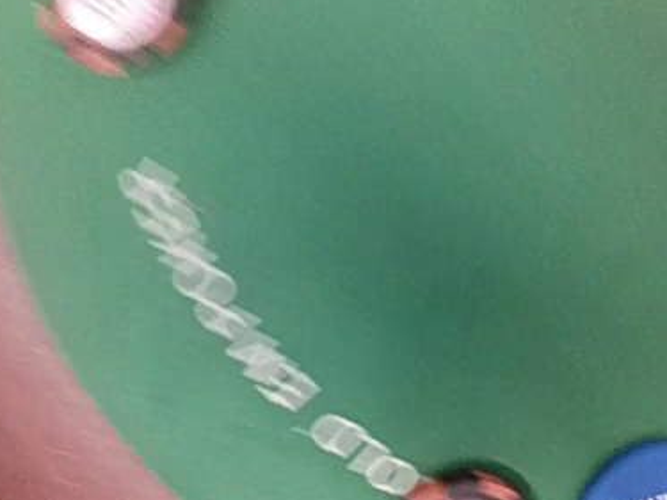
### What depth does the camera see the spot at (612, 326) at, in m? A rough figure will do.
About 0.15 m from the camera.

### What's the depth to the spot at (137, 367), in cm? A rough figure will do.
Approximately 16 cm.

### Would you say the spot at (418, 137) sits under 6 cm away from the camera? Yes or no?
no

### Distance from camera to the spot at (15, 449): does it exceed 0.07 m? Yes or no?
yes

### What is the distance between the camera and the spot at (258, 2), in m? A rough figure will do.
That's 0.15 m.

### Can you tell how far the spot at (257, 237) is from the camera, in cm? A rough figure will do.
15 cm, roughly.

